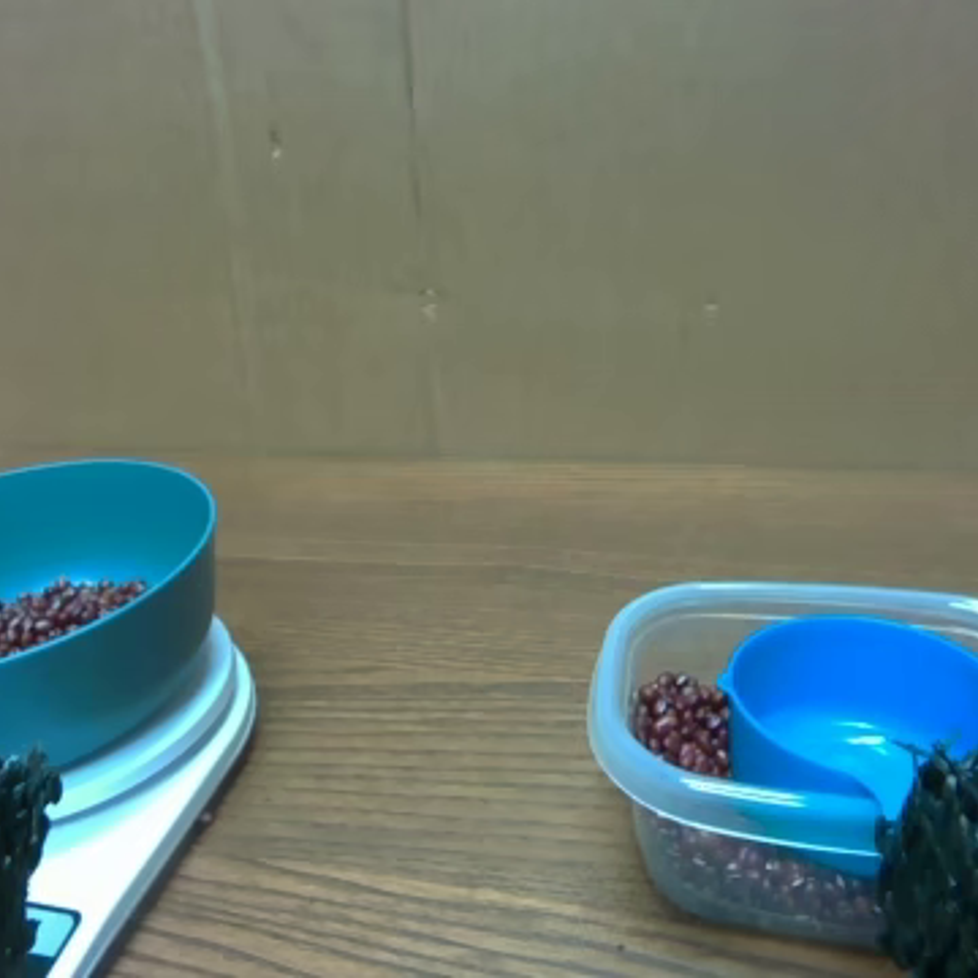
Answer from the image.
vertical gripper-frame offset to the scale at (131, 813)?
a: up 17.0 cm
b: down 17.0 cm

b

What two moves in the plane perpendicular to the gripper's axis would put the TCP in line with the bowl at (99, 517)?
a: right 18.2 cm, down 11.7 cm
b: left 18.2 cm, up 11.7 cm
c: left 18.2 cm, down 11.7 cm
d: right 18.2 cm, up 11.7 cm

c

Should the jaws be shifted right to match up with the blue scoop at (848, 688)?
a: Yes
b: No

a

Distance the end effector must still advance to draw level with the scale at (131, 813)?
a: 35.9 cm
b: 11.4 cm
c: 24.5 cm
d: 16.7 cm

d

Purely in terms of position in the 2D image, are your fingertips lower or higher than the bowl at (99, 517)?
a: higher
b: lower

b

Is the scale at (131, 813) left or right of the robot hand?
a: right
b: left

b

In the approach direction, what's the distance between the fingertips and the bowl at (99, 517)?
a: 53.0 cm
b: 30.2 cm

b

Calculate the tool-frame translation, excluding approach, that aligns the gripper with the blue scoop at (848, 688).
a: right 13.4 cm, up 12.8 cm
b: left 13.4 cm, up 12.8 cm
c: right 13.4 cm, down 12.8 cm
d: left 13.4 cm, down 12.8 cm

c

